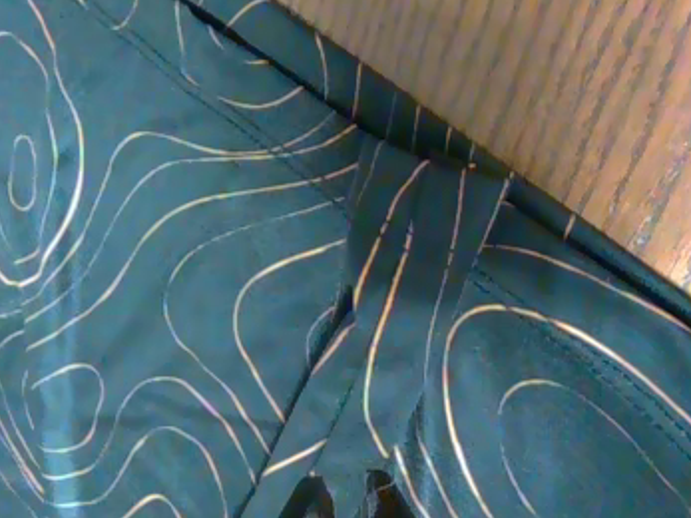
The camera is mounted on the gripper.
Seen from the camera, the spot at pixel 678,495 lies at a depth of 0.133 m.
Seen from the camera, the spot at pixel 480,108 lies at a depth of 0.143 m.
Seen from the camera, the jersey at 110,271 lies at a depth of 0.213 m.
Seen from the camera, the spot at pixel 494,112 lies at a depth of 0.141 m.
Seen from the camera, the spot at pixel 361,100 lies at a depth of 0.156 m.
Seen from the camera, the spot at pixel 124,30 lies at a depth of 0.191 m.
